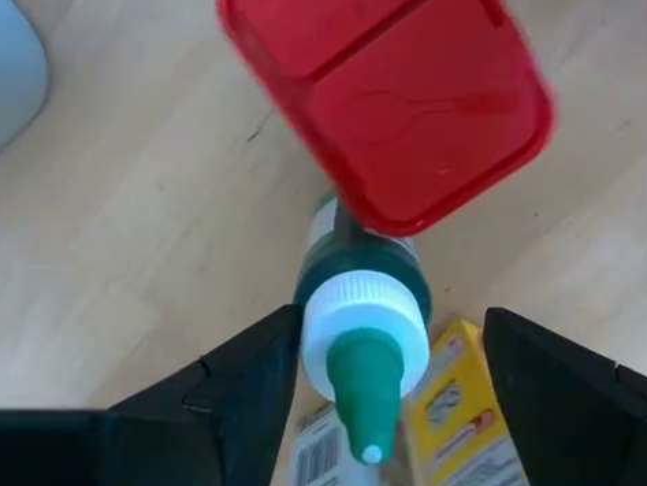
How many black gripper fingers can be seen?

Two black gripper fingers can be seen.

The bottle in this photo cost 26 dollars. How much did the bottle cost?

26 dollars

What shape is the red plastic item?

It is roughly rectangular with rounded corners.

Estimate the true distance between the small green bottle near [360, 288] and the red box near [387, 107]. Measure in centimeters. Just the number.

3.6

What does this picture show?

A black gripper is positioned around a green bottle with a white collar and pointed nozzle, with a red plastic item, a yellow package and other things nearby on a pale wooden surface.

